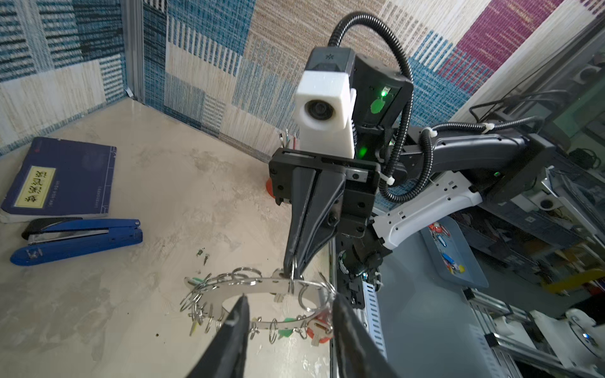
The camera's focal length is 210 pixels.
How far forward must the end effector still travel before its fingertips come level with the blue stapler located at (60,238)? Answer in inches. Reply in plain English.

The forward offset of the blue stapler located at (60,238) from the gripper's fingertips along the approach axis is 8.1 inches.

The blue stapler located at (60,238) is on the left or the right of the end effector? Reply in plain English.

To center on the blue stapler located at (60,238), the arm must translate left.

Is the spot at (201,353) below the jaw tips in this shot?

Yes.

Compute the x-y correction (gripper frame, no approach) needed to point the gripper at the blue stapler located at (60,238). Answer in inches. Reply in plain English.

To line the gripper up with the blue stapler located at (60,238) in its own frame, it should move 14.2 inches to the left and 5.4 inches down.

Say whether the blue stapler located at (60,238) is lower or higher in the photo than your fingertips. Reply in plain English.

In the photo, the blue stapler located at (60,238) appears higher than the fingertips.

